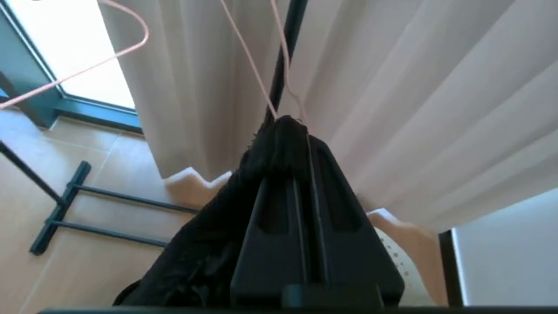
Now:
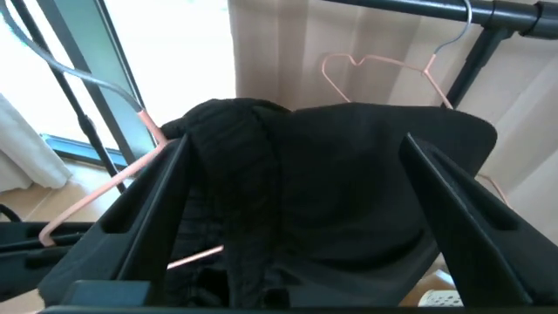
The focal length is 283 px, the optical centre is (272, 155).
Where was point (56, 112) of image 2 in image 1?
out of view
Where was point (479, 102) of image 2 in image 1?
[370, 26]
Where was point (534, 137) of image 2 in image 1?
[422, 70]
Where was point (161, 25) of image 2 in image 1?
out of view
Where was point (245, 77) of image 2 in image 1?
out of view
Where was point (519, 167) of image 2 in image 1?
[410, 102]
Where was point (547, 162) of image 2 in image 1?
[433, 97]
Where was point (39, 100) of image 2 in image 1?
out of view
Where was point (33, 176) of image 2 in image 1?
out of view
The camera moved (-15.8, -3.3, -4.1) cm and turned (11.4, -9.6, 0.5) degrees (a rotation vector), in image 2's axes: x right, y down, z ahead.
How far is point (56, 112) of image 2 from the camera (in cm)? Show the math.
Same point in image 1: out of view, so can't triangulate
Depth ≈ 142.8 cm
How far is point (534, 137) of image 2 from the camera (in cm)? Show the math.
Same point in image 1: (422, 70)
Lens distortion: too large to triangulate
Depth ≈ 62.2 cm
